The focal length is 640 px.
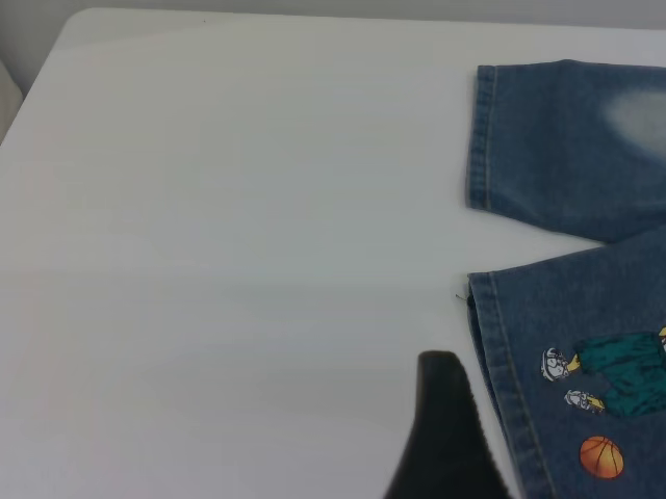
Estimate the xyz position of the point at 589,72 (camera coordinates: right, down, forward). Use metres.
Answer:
(0.247, -0.183, 0.637)

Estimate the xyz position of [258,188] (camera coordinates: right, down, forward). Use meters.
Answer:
(-0.071, -0.060, 0.561)

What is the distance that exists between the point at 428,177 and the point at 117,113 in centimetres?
30.3

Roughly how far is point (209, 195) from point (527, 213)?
272 mm

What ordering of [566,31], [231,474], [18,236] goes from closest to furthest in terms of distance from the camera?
[231,474]
[18,236]
[566,31]

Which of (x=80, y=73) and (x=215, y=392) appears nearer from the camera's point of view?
(x=215, y=392)

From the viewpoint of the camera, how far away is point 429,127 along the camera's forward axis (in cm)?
60.8

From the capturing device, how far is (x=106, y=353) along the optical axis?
46.3cm

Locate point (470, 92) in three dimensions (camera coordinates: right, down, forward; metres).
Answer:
(0.131, -0.164, 0.638)

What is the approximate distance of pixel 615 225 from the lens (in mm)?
519

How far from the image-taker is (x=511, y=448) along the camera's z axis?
0.421 metres

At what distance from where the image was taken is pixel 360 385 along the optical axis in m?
0.449

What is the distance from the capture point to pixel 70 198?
551mm

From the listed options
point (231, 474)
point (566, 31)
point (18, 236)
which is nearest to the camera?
point (231, 474)

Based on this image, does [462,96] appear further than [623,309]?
Yes

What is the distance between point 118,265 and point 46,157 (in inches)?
5.84

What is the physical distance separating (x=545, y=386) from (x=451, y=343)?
7.1 centimetres

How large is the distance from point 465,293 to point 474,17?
415 millimetres

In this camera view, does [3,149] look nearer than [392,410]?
No

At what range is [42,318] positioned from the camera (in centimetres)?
47.9

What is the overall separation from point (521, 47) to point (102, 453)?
1.834 ft

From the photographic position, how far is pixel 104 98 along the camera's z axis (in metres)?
0.630

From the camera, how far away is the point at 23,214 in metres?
0.539
